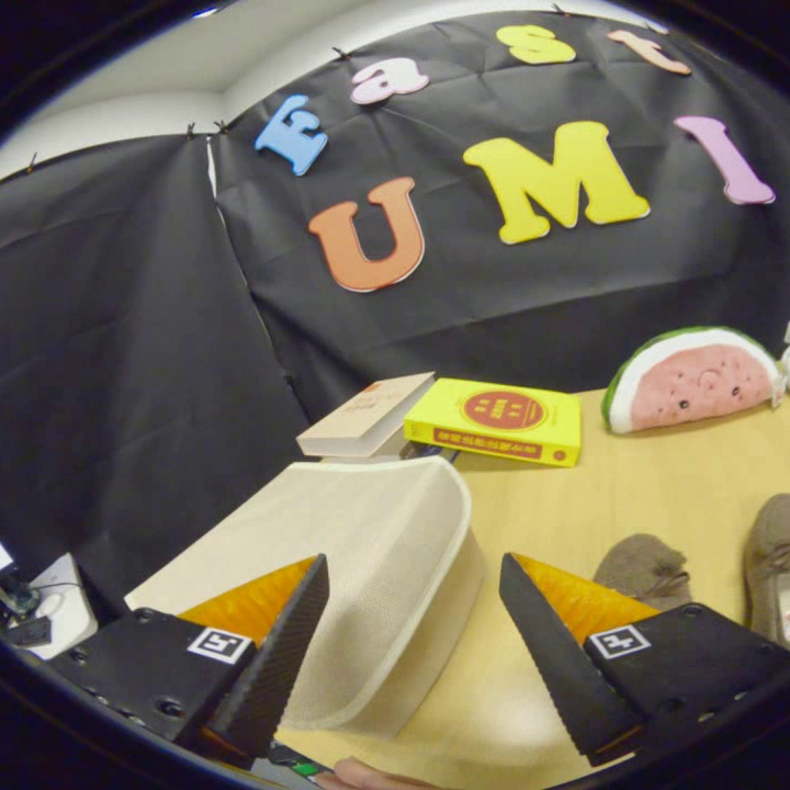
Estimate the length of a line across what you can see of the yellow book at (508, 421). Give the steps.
Physical size ≈ 25.6 cm
Opposite edges: (412, 408), (580, 432)
Apparent size = √((580 − 412)² + (432 − 408)²) = 170 px
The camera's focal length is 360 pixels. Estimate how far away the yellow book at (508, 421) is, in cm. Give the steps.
Depth = focal length × physical size ÷ apparent size = 360 × 25.6 ÷ 170 = 54.2 cm
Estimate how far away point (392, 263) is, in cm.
85.0
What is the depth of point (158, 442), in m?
0.759
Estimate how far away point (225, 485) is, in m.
0.888
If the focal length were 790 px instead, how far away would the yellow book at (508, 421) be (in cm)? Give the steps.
Depth = focal length × physical size ÷ apparent size = 790 × 25.6 ÷ 170 = 119.0 cm
